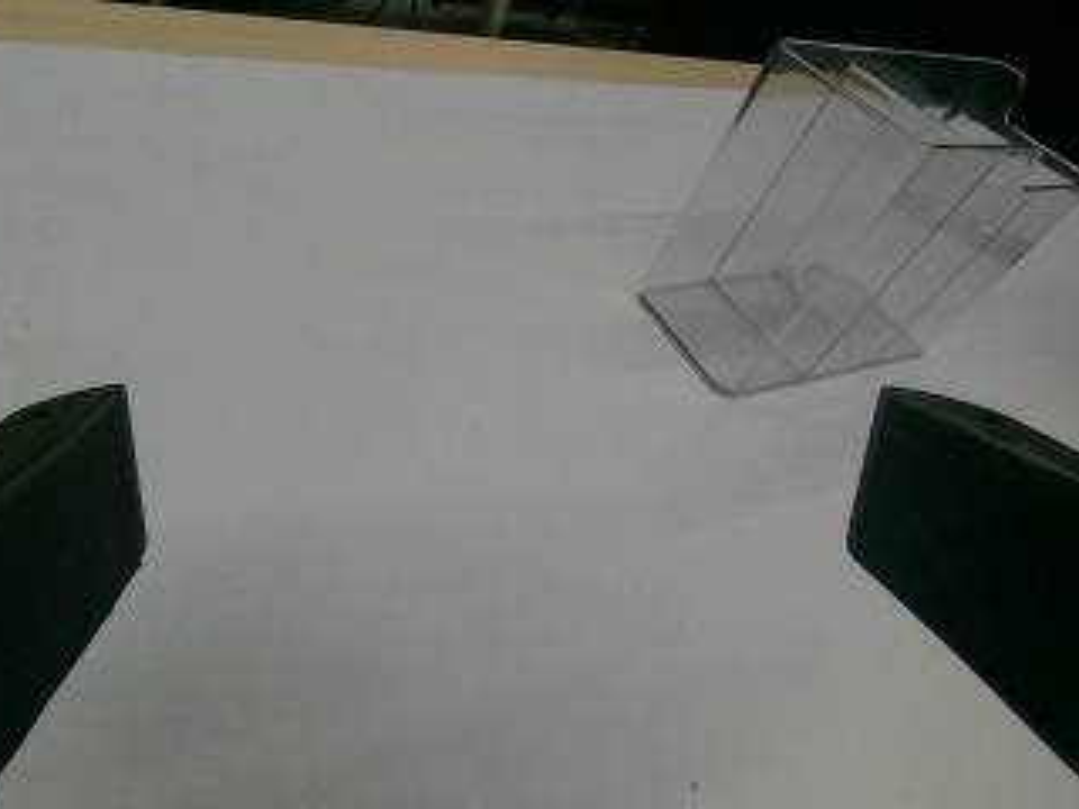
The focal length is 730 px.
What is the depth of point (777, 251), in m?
0.233
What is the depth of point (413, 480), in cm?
20.7
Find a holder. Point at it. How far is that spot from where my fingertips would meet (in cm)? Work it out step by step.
Where the fingertips would meet: pixel (514, 418), depth: about 11.2 cm
Holder: pixel (858, 217), depth: about 20.9 cm
Forward = object depth - fingertip depth = 20.9 - 11.2 = 9.7 cm
Right of the fingertips: about 10.8 cm
Down from the fingertips: about -5.6 cm
Distance = sqrt(forward^2 + right^2 + down^2) = sqrt(9.7^2 + 10.8^2 + (-5.6)^2) = 15.6 cm
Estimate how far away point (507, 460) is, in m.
0.220
